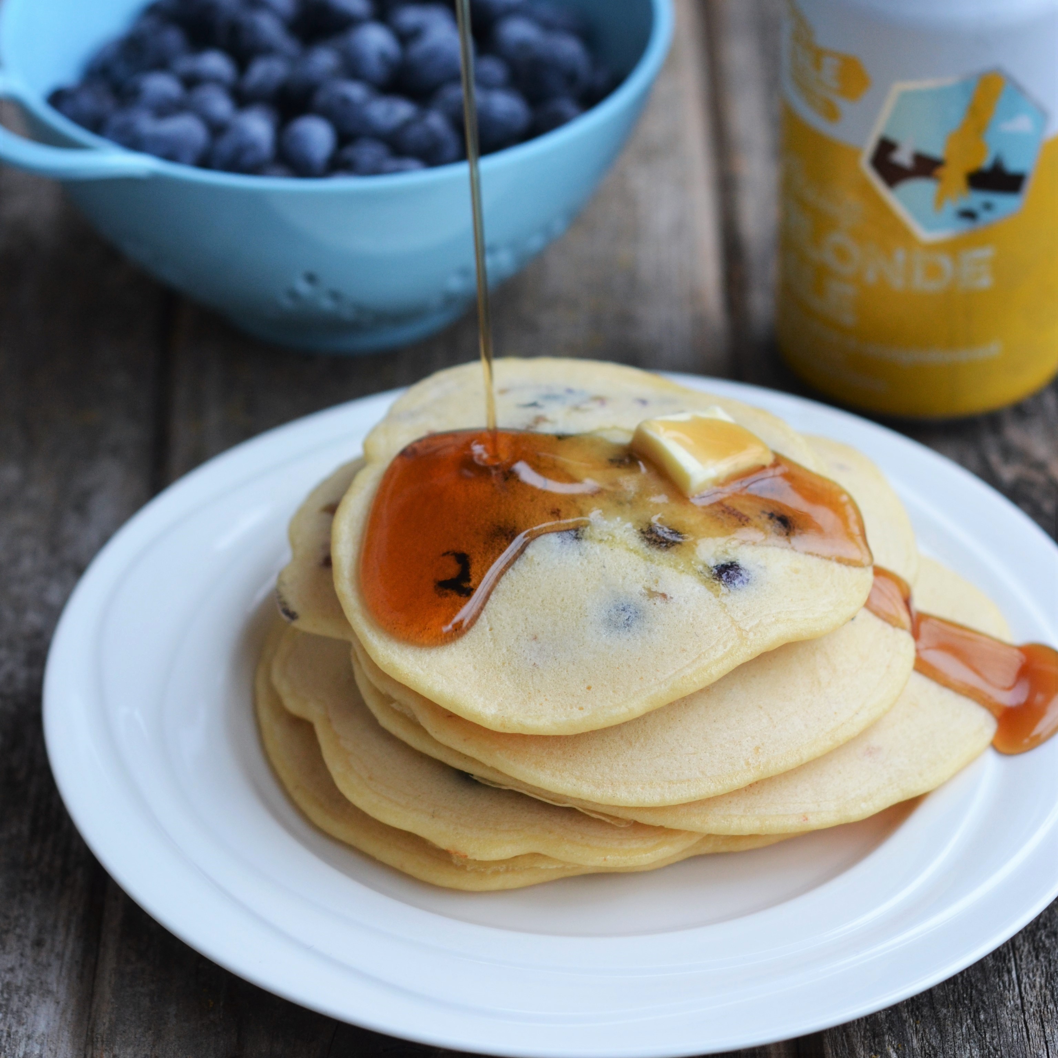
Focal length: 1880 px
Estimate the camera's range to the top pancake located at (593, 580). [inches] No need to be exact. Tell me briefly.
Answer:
Close to 14 in.
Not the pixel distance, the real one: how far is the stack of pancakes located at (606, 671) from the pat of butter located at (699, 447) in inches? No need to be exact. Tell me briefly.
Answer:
roughly 2 in
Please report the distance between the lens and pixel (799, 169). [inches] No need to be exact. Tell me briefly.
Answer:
19 in.
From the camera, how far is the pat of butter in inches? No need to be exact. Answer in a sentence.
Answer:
It's about 15 in away.
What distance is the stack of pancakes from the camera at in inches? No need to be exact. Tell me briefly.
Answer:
About 14 in.
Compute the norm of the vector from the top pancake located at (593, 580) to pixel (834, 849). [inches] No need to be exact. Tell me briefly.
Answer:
Close to 3 in.
